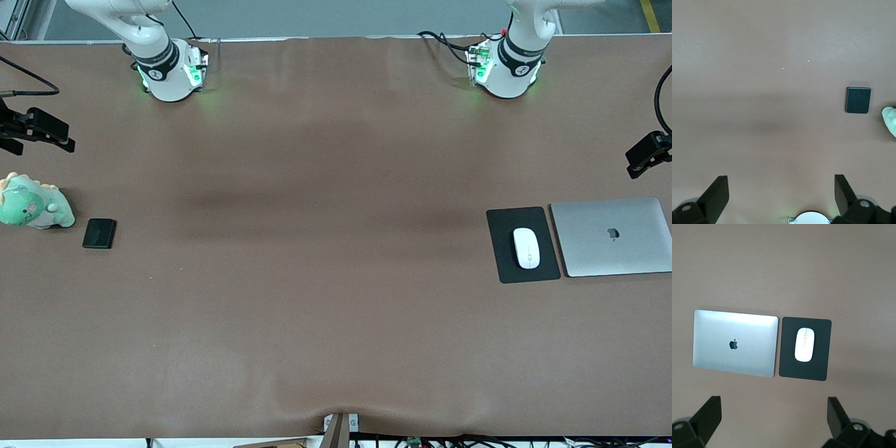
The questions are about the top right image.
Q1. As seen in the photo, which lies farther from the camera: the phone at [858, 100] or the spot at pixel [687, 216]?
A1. The phone at [858, 100], it's more distant.

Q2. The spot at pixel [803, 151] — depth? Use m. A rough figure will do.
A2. About 0.64 m.

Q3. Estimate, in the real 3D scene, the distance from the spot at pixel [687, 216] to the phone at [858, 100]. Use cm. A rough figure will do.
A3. approx 56 cm

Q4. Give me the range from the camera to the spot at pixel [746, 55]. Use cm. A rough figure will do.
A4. It's about 58 cm away.

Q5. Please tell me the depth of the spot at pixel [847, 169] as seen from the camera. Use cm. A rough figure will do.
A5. The spot at pixel [847, 169] sits about 64 cm away.

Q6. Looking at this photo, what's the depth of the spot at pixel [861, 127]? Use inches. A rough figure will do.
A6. Estimated at 23 in.

